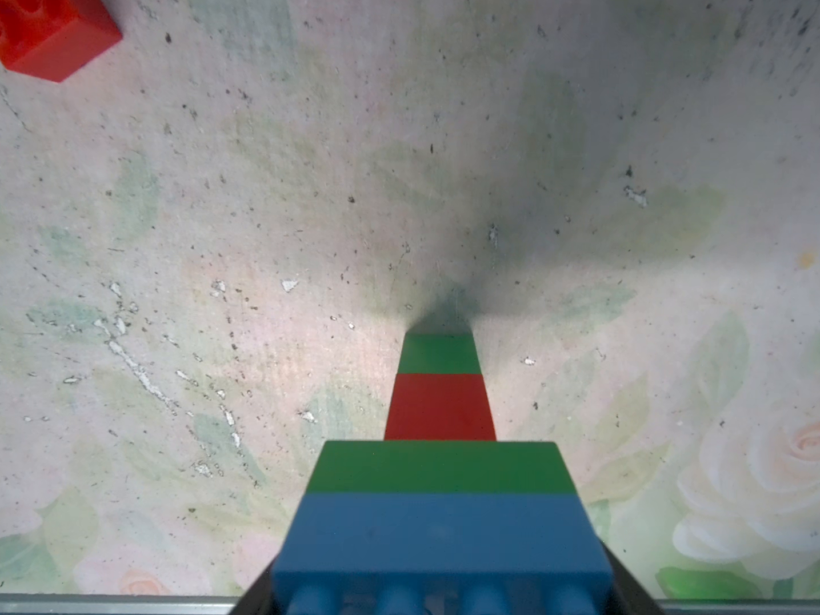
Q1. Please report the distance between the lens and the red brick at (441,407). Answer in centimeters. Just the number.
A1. 12.3

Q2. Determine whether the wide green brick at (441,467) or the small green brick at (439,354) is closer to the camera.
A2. wide green brick

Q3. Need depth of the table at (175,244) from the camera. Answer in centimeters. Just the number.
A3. 16.6

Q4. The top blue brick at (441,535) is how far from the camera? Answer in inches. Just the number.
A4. 2.8

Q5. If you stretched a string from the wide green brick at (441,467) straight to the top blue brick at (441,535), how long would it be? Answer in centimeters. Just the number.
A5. 1.6

